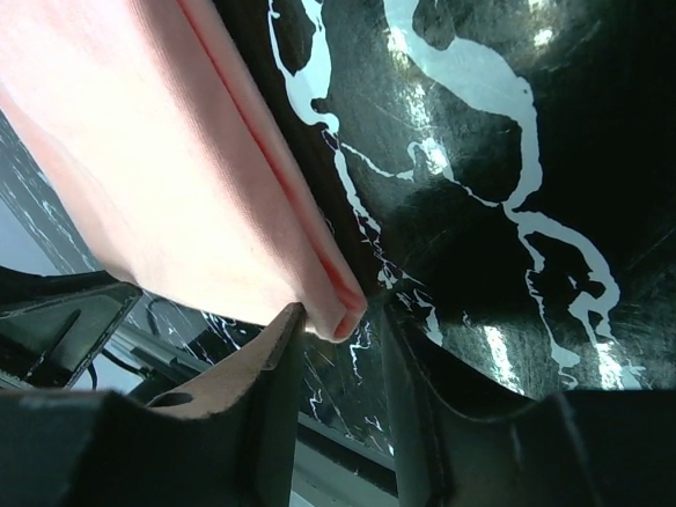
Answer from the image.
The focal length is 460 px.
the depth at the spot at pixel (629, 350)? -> 0.096 metres
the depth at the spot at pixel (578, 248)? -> 0.091 metres
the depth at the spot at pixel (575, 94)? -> 0.074 metres
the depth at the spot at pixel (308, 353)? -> 0.218 metres
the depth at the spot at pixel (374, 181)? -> 0.119 metres
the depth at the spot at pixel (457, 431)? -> 0.049 metres
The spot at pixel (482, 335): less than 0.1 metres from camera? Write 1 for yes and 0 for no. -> 0
